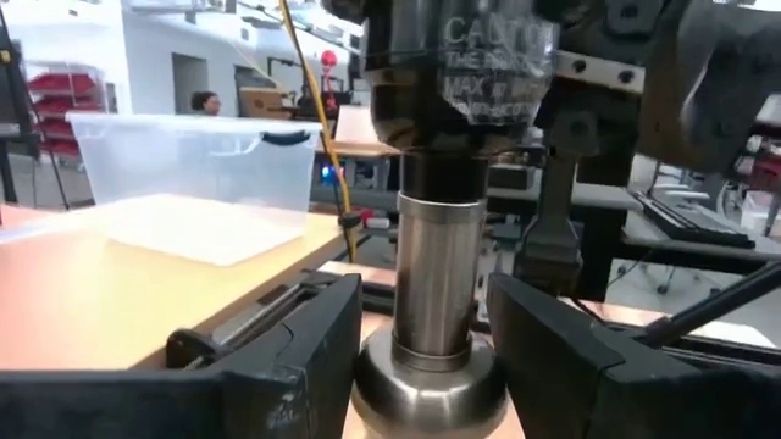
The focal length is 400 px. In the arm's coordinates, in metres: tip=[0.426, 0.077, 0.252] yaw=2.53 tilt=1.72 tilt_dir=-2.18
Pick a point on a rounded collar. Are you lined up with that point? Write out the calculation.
Rounded collar: pixel (426, 381)
Going straight down, the gripper lands: below the picture
Offset right in the picture ~ -0.003 m
Offset up in the picture ~ -0.028 m (measured in the arm's xy plane; from this camera angle, the point appears above the landing spot)
Picture right, in the arm's axes = (cos(yaw), sin(yaw)) = (cos(2.53), sin(2.53)) = (-0.819, 0.574)
Picture up, in the arm's axes = (-sin(yaw), cos(yaw)) = (-0.574, -0.819)
Move = offset right * picture right + offset up * picture up = -0.003 * (-0.819, 0.574) + (-0.028) * (-0.574, -0.819) = (0.019, 0.021) m
Target = tip + move = (0.426, 0.077) + (0.019, 0.021) = (0.445, 0.098) m
Length of the move = sqrt(0.019**2 + 0.021**2) = 0.028 m
Lined up (within 0.02 m)? 0.028 >= 0.02, so no
